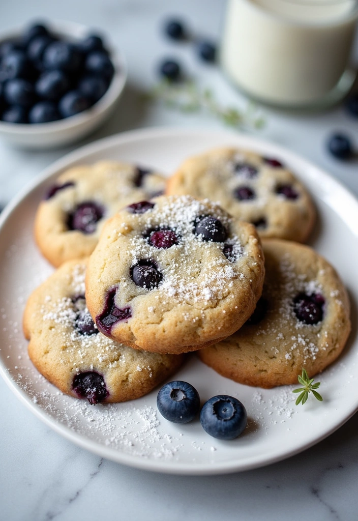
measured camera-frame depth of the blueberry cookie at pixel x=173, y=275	0.29 metres
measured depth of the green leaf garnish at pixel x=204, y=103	0.43 metres
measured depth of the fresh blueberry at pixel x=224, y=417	0.28 metres
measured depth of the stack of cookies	0.29 metres
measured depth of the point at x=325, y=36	0.38 metres
